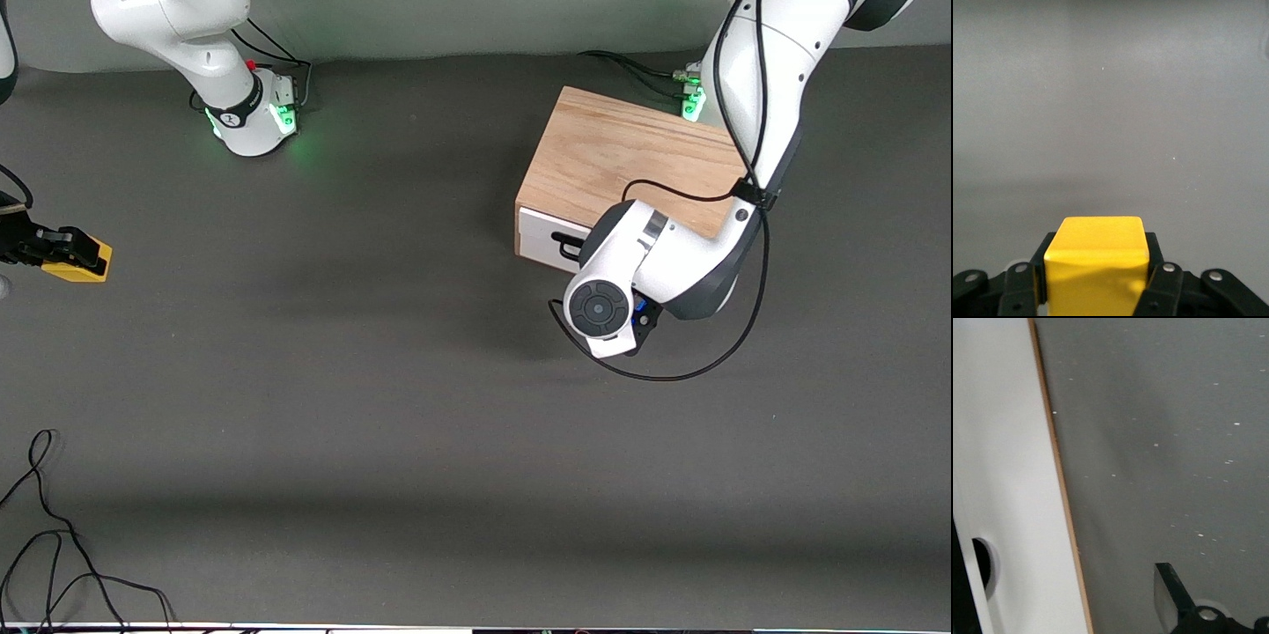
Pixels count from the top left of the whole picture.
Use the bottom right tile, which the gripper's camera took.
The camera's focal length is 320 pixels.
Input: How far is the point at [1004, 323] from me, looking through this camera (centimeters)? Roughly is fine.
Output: 21 centimeters, roughly.
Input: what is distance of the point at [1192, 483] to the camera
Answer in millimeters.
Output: About 229 millimeters from the camera.
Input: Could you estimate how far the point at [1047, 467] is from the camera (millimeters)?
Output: It's about 244 millimeters away.
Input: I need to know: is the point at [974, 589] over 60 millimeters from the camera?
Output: Yes
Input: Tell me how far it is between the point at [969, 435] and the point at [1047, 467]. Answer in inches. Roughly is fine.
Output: It comes to 3 inches.
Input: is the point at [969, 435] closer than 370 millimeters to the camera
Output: Yes
